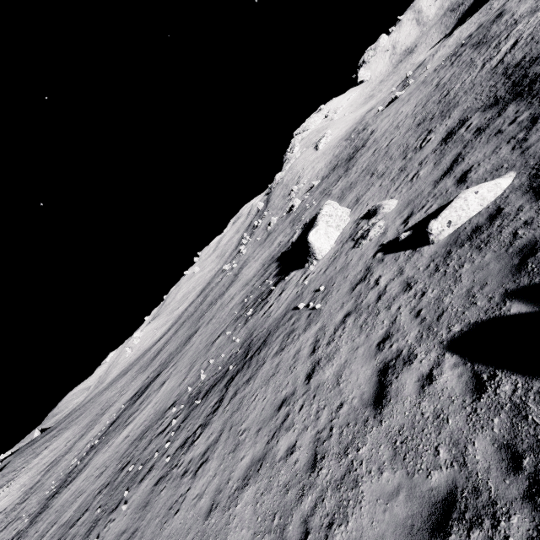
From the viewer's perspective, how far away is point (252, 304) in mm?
23656

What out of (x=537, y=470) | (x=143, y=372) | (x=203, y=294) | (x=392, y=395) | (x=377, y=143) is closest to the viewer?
(x=537, y=470)

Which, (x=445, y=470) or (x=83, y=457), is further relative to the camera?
(x=83, y=457)

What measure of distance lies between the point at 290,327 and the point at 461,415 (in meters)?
9.01

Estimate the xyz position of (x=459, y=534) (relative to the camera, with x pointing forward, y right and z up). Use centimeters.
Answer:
(380, 266, -372)

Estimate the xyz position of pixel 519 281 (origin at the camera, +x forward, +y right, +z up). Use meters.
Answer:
(5.94, 5.48, -0.25)

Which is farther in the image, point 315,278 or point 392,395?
point 315,278

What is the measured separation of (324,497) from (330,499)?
0.18 metres

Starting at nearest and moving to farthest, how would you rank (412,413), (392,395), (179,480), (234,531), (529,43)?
(412,413) → (392,395) → (234,531) → (179,480) → (529,43)

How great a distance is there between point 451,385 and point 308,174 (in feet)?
253

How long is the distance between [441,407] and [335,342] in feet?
14.9

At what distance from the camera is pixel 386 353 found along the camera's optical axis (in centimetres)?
748

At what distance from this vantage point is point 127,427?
2412 centimetres

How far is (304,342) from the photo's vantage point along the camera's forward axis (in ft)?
37.2

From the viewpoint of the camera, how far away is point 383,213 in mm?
15359

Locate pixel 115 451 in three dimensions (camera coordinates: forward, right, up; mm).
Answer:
(21062, -12078, -14184)

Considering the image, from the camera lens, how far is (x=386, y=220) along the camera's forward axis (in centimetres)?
1441

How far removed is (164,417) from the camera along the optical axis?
60.4 ft

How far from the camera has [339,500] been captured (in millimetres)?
5422

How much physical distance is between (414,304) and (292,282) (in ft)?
38.0

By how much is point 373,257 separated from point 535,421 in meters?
8.78

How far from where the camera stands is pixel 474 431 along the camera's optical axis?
4.56m
